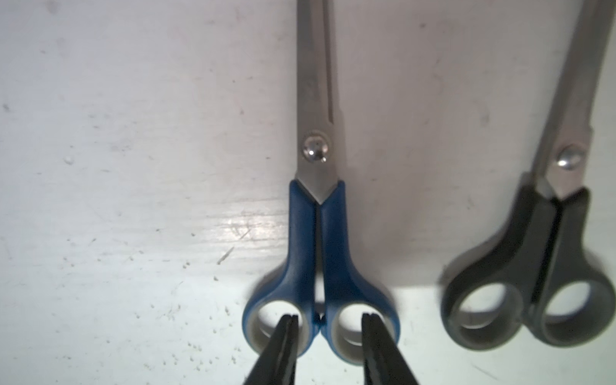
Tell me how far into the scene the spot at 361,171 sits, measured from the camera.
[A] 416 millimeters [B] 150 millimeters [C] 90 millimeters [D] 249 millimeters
[C] 90 millimeters
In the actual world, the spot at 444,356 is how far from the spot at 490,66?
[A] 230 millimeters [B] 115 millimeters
[B] 115 millimeters
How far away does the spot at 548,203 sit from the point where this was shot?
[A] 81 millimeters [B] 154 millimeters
[A] 81 millimeters
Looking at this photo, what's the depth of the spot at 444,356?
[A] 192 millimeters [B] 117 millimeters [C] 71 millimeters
[B] 117 millimeters
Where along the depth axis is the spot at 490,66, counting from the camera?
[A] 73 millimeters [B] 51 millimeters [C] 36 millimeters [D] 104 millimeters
[A] 73 millimeters
